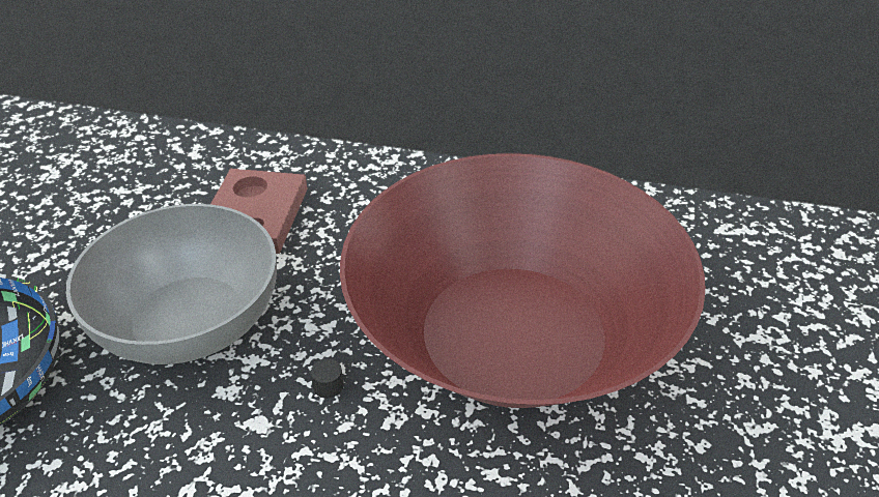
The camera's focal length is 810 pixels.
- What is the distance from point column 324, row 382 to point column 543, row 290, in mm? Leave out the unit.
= 152
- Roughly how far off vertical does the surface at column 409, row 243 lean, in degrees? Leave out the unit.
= 36
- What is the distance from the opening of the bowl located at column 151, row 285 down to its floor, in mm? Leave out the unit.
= 40
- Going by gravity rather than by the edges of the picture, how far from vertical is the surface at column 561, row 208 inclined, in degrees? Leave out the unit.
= 35
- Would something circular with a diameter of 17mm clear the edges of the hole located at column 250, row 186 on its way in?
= yes
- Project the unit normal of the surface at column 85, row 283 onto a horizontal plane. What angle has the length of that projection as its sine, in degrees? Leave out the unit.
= 75
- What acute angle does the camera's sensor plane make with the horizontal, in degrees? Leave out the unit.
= 48
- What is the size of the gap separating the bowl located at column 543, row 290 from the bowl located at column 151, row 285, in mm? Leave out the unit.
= 46
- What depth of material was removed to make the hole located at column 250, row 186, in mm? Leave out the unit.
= 9
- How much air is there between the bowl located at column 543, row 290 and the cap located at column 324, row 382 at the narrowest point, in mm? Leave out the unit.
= 35
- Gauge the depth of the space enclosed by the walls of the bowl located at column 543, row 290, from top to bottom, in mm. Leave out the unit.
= 59
